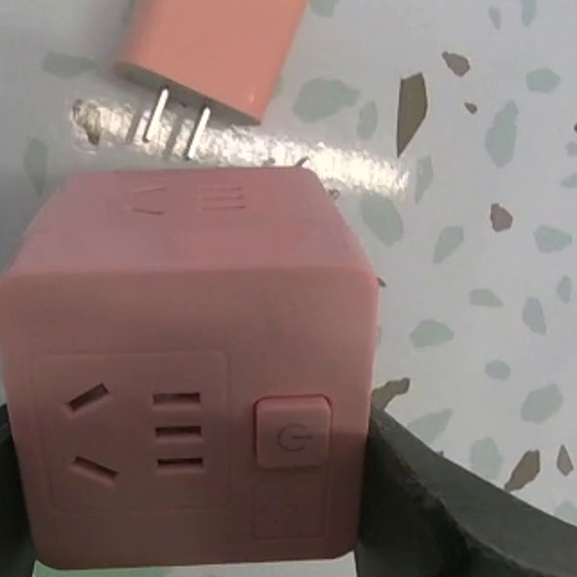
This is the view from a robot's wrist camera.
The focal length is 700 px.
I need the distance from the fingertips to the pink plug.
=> about 4.3 cm
